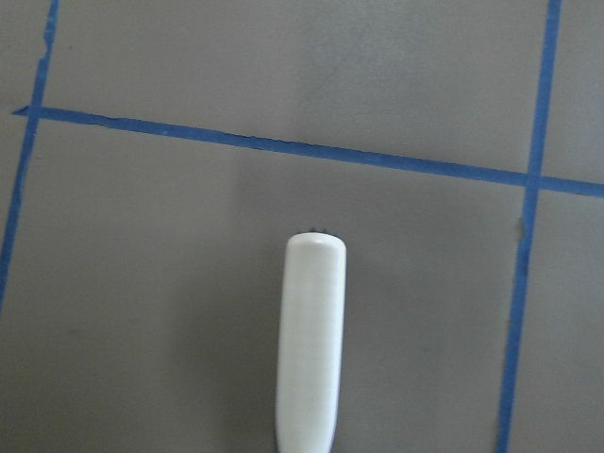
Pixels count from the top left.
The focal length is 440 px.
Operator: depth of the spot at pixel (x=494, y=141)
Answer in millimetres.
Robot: Around 337 mm.
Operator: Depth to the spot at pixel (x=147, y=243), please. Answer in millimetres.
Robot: Around 350 mm.
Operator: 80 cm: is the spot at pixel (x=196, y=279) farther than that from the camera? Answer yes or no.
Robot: No.
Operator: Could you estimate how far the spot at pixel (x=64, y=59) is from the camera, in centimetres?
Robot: Around 36.3 cm.
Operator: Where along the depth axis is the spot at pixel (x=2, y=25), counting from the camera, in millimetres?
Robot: Around 369 mm.
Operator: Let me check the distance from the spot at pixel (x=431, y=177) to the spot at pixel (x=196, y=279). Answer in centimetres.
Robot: Around 20.1 cm.
